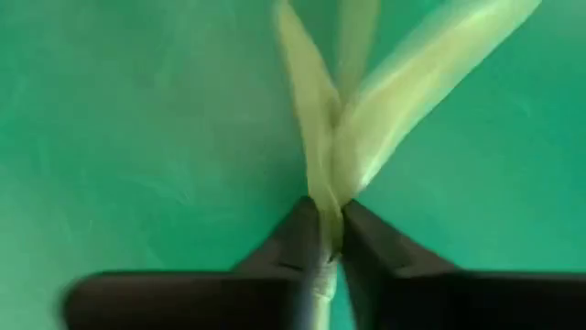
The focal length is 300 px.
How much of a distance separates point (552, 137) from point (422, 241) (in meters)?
0.07

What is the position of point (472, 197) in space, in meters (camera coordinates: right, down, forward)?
(0.072, 0.014, 0.116)

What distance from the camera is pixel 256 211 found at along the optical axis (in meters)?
0.11

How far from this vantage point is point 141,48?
117 mm

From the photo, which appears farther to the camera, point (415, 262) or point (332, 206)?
point (332, 206)

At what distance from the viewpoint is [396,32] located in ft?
0.39

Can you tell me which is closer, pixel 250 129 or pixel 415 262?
pixel 415 262

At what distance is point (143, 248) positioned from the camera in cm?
11.2

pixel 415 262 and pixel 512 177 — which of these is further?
pixel 512 177

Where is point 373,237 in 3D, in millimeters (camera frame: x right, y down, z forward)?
(20, 18, 72)

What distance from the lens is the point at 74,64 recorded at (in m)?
0.12

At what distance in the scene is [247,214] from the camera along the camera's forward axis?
11.4 cm

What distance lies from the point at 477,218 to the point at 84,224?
152mm

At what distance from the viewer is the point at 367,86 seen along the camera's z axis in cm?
11.5

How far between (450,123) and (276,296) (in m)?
0.11

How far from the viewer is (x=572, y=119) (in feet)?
0.39

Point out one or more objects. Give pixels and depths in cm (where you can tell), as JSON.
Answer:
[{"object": "thin stem", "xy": [326, 240]}, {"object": "pale leaves", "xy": [367, 119], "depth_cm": 11.3}]
